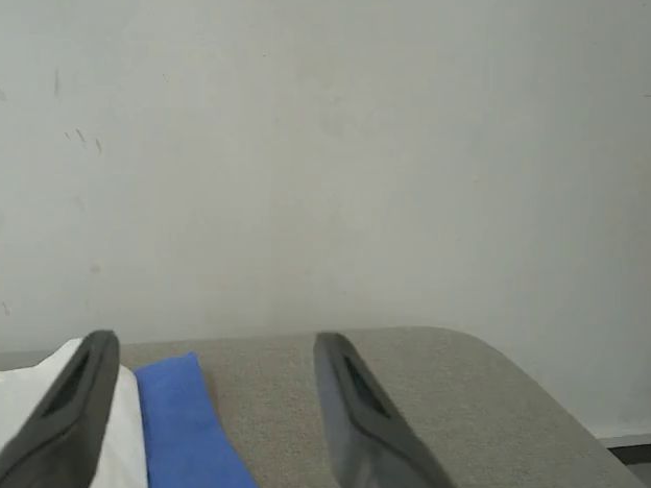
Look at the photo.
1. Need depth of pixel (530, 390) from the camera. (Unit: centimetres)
About 50.7 centimetres.
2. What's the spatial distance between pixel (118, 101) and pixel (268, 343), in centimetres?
Around 30.1 centimetres.
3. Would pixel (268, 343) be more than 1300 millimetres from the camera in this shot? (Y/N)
N.
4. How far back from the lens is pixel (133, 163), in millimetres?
Around 551 millimetres.
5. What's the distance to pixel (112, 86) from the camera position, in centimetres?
51.8 centimetres or so.
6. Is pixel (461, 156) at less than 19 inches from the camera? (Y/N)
N.
